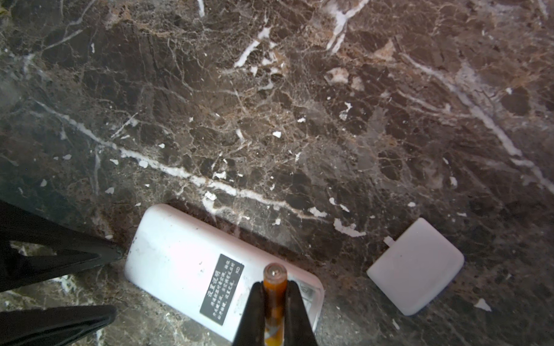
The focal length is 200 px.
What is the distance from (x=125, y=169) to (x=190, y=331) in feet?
0.424

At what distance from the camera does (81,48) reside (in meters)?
0.185

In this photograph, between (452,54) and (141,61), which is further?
(141,61)

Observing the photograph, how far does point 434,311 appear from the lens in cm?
12.4

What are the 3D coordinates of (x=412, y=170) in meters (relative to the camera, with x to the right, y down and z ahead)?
(0.089, -0.001, 0.136)

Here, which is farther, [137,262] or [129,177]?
[129,177]

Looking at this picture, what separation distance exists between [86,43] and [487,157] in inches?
13.04

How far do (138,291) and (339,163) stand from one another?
0.177 metres

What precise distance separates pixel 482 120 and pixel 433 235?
0.252 ft

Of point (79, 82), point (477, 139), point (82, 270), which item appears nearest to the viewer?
point (477, 139)

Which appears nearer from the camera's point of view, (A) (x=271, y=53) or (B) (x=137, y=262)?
(B) (x=137, y=262)

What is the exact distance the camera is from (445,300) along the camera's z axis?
0.124 m

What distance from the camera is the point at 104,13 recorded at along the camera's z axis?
186 millimetres

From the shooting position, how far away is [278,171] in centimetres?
14.8

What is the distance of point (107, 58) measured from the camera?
0.180 m

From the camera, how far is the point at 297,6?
161 mm

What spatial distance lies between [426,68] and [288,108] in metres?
0.096

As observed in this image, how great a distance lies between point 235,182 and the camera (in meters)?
0.151

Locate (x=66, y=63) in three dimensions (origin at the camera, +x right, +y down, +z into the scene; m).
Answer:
(-0.197, -0.096, 0.186)

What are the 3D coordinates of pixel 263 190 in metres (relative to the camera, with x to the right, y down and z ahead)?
(-0.010, 0.012, 0.148)

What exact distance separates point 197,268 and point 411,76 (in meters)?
0.189

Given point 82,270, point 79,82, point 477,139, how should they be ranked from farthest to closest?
point 79,82 → point 82,270 → point 477,139

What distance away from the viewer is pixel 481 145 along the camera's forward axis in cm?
13.2
